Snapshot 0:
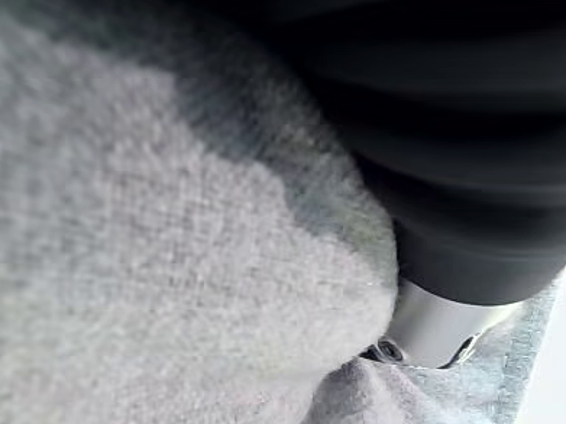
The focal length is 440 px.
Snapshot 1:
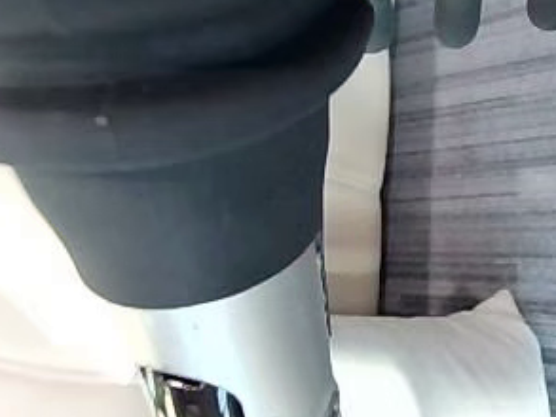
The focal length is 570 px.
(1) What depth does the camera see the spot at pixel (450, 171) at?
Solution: approx. 667 mm
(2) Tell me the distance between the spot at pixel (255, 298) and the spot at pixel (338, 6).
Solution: approx. 34 mm
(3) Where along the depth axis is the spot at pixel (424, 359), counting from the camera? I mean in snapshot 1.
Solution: approx. 515 mm
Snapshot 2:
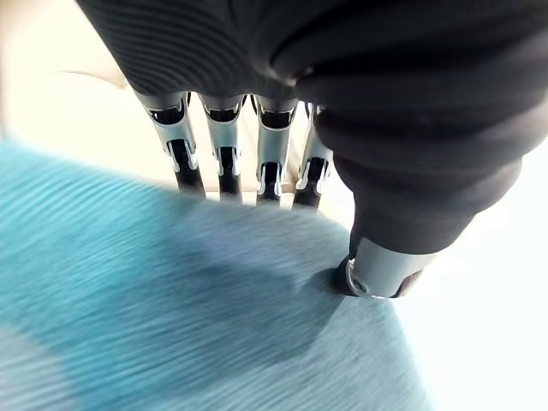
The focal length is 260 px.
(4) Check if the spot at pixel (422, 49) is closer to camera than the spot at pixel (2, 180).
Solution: yes
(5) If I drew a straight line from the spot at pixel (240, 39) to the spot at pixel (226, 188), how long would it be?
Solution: approx. 117 mm
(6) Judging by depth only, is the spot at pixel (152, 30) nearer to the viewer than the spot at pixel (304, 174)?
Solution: yes
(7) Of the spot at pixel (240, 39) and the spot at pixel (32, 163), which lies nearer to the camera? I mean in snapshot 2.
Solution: the spot at pixel (240, 39)
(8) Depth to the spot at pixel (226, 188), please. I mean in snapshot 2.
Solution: approx. 173 mm
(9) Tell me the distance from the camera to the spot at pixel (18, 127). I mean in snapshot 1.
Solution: approx. 56 mm
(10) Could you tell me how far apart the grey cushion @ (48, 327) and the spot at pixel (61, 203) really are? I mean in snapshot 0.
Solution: approx. 17 mm
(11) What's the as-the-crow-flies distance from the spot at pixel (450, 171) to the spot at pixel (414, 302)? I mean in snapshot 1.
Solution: approx. 162 mm
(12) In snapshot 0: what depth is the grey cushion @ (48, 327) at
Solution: approx. 56 mm
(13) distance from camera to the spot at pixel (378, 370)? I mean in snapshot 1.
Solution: approx. 480 mm
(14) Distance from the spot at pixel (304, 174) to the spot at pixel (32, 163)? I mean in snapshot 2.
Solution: approx. 133 mm
